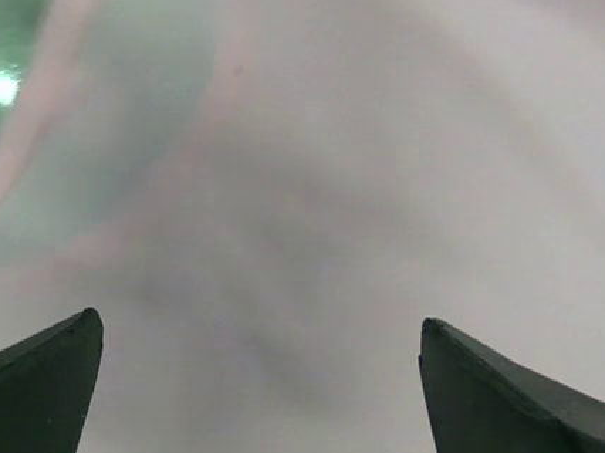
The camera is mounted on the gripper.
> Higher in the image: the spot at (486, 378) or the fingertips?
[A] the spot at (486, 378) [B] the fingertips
[B]
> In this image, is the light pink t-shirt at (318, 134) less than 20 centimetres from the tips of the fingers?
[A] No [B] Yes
[B]
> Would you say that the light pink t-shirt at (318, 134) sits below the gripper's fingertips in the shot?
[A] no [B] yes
[A]
